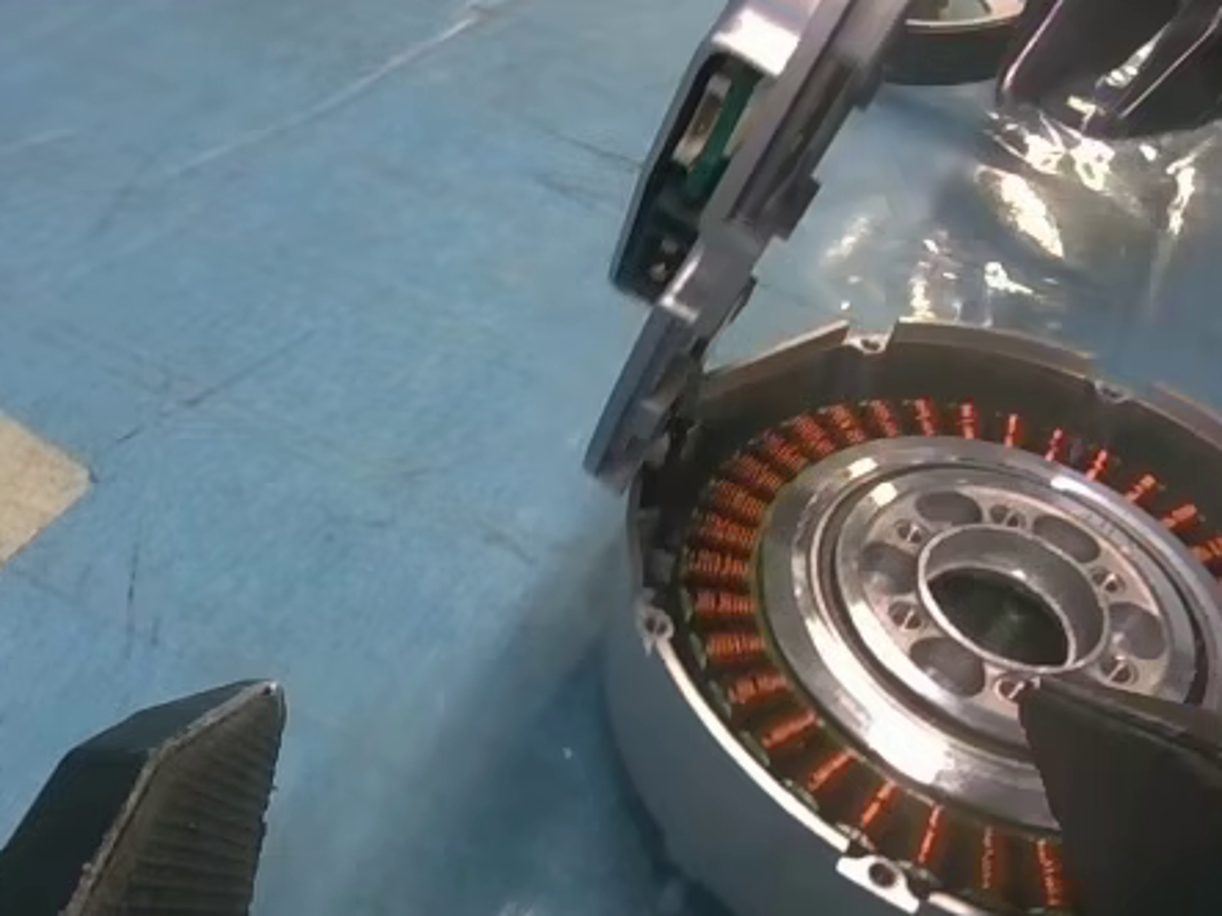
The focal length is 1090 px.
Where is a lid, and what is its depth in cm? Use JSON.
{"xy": [787, 62], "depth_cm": 8.5}
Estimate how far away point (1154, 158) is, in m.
0.263
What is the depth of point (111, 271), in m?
0.197
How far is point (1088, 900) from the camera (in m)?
0.091
